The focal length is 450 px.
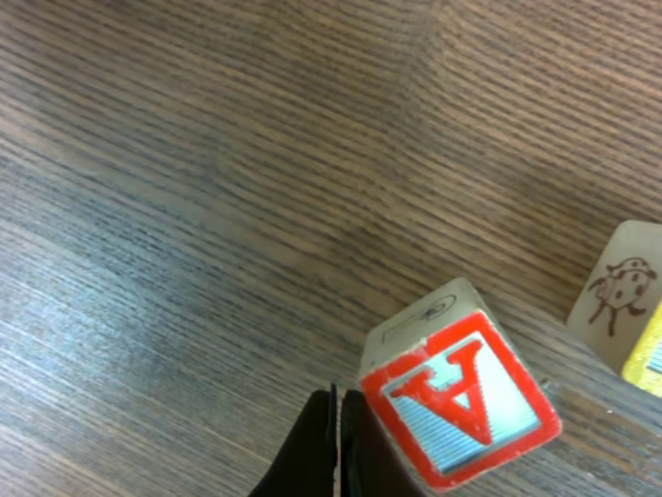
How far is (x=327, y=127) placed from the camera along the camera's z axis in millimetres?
112

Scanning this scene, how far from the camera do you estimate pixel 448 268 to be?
0.368 feet

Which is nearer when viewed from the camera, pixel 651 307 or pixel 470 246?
pixel 651 307

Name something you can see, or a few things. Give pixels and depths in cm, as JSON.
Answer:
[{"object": "cube", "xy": [459, 401], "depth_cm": 8.8}]

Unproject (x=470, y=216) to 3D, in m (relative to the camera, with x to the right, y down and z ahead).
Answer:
(0.034, -0.008, 0.109)

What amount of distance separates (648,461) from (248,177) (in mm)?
125

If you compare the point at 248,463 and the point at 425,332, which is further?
the point at 248,463

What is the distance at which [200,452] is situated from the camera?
133 mm

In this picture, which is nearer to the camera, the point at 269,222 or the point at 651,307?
the point at 651,307

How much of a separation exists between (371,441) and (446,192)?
63mm

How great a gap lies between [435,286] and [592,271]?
0.121 ft

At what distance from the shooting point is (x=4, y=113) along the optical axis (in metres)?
0.128

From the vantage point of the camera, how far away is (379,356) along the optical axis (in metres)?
0.095

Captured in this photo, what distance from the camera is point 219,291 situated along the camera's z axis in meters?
0.124

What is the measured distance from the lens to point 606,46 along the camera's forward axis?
9.8 centimetres

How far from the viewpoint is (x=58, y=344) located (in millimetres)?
137

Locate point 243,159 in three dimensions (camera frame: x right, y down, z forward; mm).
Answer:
(-23, -23, 117)

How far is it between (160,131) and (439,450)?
4.08 inches
